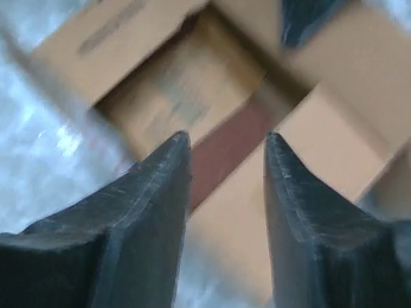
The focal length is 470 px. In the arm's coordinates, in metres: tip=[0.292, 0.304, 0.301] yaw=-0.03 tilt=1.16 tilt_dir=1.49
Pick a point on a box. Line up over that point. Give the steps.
Box: at (245, 101)
Going straight down, the gripper lands at: (207, 187)
Gap right in the image ~ 0.031 m
Gap up in the image ~ 0.070 m
Image right, in the arm's axes = (cos(yaw), sin(yaw)) = (cos(-0.03), sin(-0.03)) = (1.000, -0.030)
Image up, in the arm's axes = (-sin(yaw), cos(yaw)) = (0.030, 1.000)
Move = gap right * image right + gap up * image up = 0.031 * (1.000, -0.030) + 0.070 * (0.030, 1.000) = (0.033, 0.069) m
Goal = tip + move = (0.292, 0.304) + (0.033, 0.069) = (0.325, 0.373) m
Length of the move = sqrt(0.033**2 + 0.069**2) = 0.076 m
Lined up to begin with (within 0.02 m)? 0.076 >= 0.02, so no
